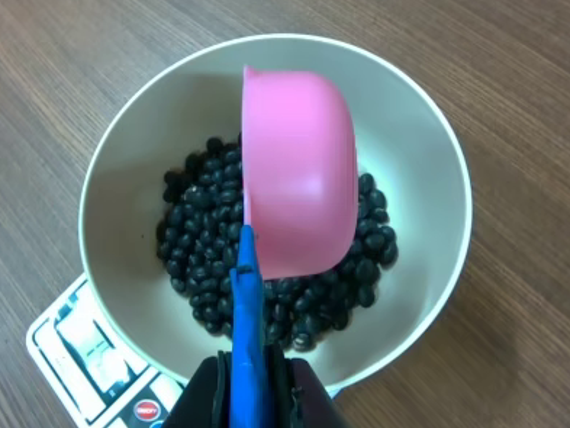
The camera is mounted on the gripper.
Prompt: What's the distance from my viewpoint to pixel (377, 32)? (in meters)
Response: 0.35 meters.

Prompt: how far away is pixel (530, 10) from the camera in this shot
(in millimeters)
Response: 344 millimeters.

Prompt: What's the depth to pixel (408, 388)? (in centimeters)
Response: 26 centimeters.

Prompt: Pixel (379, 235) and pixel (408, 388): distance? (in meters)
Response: 0.09 meters.

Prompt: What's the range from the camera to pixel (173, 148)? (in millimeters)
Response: 255 millimeters.

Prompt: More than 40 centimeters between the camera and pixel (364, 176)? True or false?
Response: False.

